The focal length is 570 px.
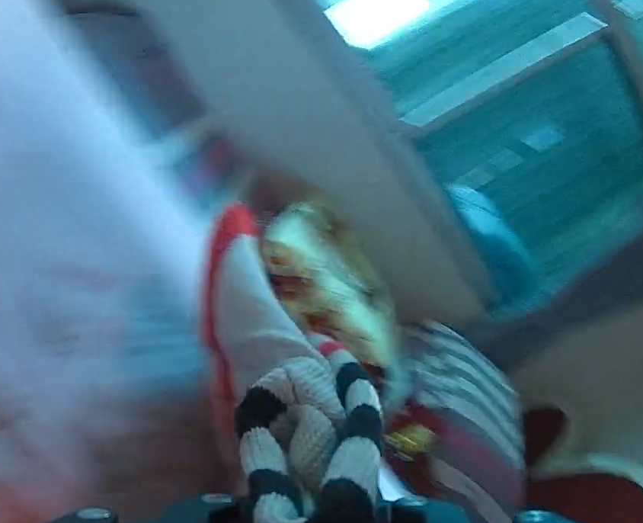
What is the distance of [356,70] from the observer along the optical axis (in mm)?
1709

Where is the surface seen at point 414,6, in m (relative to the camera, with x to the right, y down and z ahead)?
(0.309, -0.877, 1.774)

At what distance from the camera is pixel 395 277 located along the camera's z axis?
1.920 metres

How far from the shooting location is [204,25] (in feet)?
5.288

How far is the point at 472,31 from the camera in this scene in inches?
69.92

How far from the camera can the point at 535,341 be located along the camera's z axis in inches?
77.72

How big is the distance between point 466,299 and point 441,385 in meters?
0.518

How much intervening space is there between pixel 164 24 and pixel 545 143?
133.5 cm

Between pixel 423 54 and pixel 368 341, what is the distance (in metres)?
1.068

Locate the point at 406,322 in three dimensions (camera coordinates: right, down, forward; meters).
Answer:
(0.298, 0.209, 1.962)

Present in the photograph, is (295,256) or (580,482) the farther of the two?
(580,482)

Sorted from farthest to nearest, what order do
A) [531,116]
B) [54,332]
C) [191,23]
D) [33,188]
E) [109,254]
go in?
[531,116] > [191,23] > [109,254] > [33,188] > [54,332]

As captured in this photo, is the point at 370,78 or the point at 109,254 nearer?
the point at 109,254

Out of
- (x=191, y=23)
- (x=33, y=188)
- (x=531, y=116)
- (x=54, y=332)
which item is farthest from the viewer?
(x=531, y=116)

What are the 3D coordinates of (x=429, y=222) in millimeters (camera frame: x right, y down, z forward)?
(361, -134, 1882)

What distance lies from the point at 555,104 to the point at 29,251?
1.951 m

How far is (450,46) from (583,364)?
128.1cm

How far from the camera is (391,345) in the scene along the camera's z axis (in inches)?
55.51

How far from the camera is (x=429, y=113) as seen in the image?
1809mm

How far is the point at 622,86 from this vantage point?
1.799 metres

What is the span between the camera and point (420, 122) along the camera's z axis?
5.922 feet

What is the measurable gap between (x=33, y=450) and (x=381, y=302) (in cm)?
145.1
